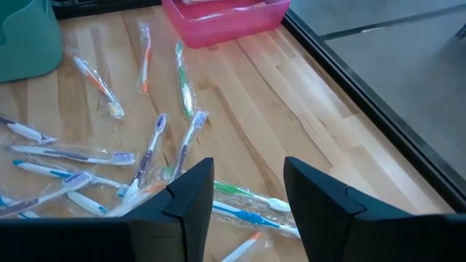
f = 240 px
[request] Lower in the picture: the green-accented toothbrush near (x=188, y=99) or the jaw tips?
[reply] The jaw tips.
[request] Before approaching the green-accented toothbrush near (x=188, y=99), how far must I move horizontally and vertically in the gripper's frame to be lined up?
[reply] 0.086 meters left, 0.040 meters down.
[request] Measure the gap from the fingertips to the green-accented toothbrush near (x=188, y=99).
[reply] 0.317 meters.
